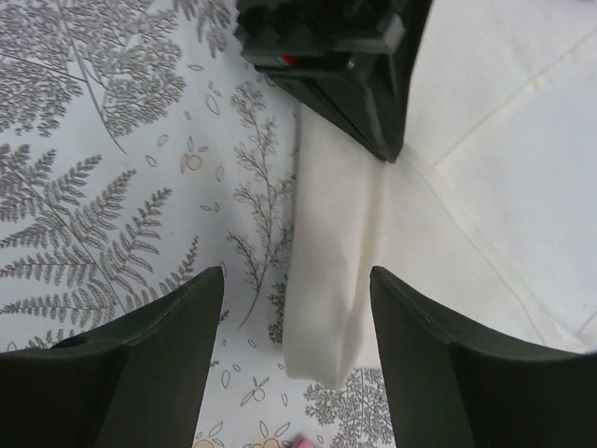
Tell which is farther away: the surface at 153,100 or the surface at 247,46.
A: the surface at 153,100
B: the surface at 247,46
A: the surface at 153,100
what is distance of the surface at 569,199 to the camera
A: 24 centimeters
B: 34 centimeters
A: 24 centimeters
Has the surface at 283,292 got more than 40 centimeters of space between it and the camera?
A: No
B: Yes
A: No
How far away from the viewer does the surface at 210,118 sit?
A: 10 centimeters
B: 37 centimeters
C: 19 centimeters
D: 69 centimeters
C: 19 centimeters
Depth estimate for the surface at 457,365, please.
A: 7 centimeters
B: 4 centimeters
A: 7 centimeters
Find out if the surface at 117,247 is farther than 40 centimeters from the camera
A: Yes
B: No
B: No
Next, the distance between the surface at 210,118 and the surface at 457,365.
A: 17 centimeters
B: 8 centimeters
A: 17 centimeters
